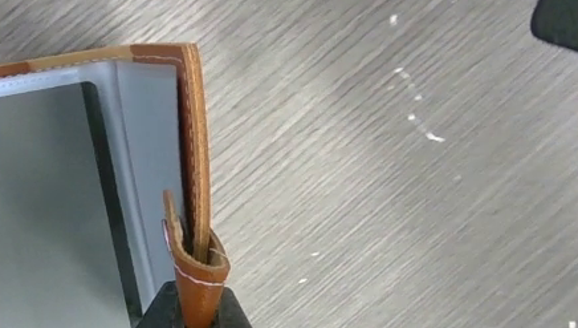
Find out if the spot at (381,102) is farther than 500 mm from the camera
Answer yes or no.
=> No
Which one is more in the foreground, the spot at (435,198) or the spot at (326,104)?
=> The spot at (326,104)
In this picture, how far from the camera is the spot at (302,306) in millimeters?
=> About 233 mm
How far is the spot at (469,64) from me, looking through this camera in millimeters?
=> About 242 mm
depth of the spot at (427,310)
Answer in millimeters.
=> About 264 mm
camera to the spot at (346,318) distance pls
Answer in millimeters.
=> About 245 mm
